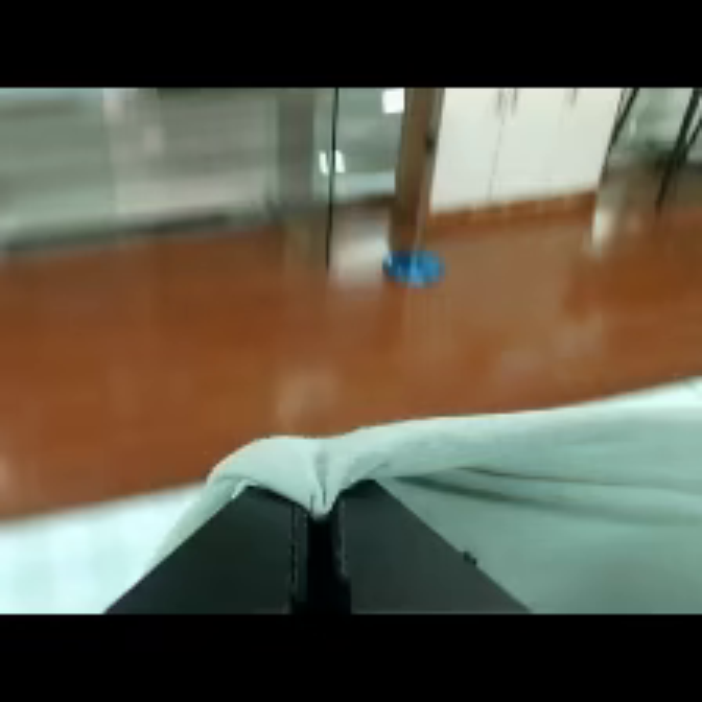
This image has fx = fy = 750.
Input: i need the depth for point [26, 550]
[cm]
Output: 83.9 cm
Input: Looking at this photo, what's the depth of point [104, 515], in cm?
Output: 88.6 cm
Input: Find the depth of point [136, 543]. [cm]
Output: 85.3 cm
